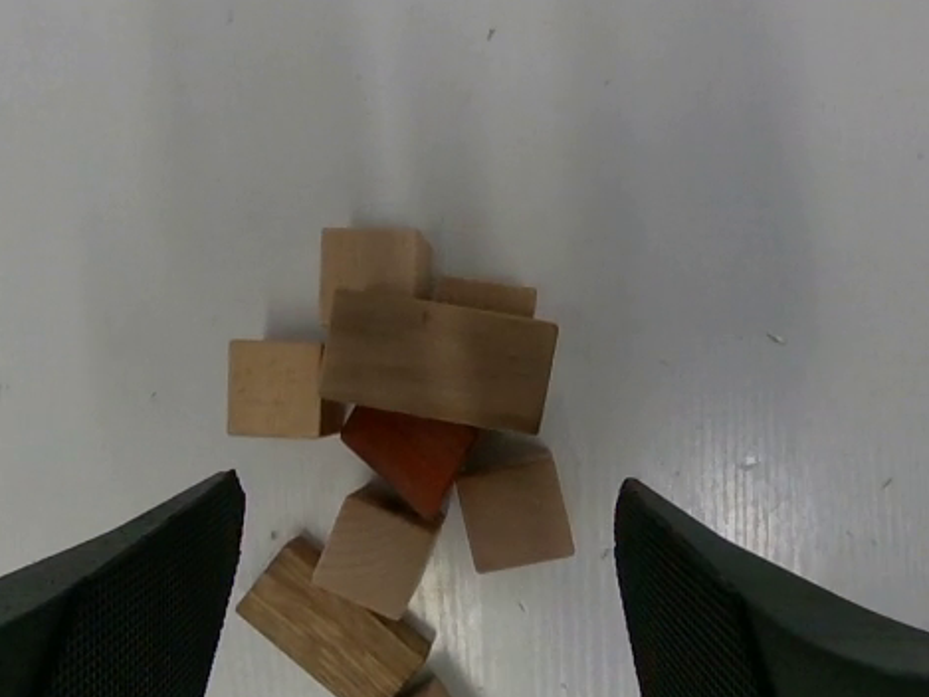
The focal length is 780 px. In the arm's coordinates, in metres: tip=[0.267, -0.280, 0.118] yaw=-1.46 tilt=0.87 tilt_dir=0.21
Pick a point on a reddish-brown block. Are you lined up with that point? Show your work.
Reddish-brown block: pixel (411, 452)
Where the gripper would land if lowered vertically: (465, 463)
Offset right in the picture ≈ -0.017 m
Offset up in the picture ≈ 0.002 m
Picture right, in the arm's axes = (cos(yaw), sin(yaw)) = (cos(-1.46), sin(-1.46)) = (0.111, -0.994)
Picture up, in the arm's axes = (-sin(yaw), cos(yaw)) = (0.994, 0.111)
Move = offset right · picture right + offset up · picture up = -0.017 · (0.111, -0.994) + 0.002 · (0.994, 0.111) = (0.000, 0.017) m
New position = tip + move = (0.267, -0.280) + (0.000, 0.017) = (0.267, -0.263) m
Length of the move = √(0.000² + 0.017²) = 0.017 m
Lined up (within 0.02 m)? 0.017 < 0.02, so yes
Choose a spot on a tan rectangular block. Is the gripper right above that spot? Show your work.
Tan rectangular block: pixel (274, 377)
Where the gripper would land if lowered vertically: (465, 463)
Offset right in the picture ≈ -0.060 m
Offset up in the picture ≈ 0.024 m
Picture right, in the arm's axes = (cos(yaw), sin(yaw)) = (cos(-1.46), sin(-1.46)) = (0.111, -0.994)
Picture up, in the arm's axes = (-sin(yaw), cos(yaw)) = (0.994, 0.111)
Move = offset right · picture right + offset up · picture up = -0.060 · (0.111, -0.994) + 0.024 · (0.994, 0.111) = (0.017, 0.062) m
New position = tip + move = (0.267, -0.280) + (0.017, 0.062) = (0.284, -0.218) m
Length of the move = √(0.017² + 0.062²) = 0.064 m
Lined up (within 0.02 m)? 0.064 ≥ 0.02, so no
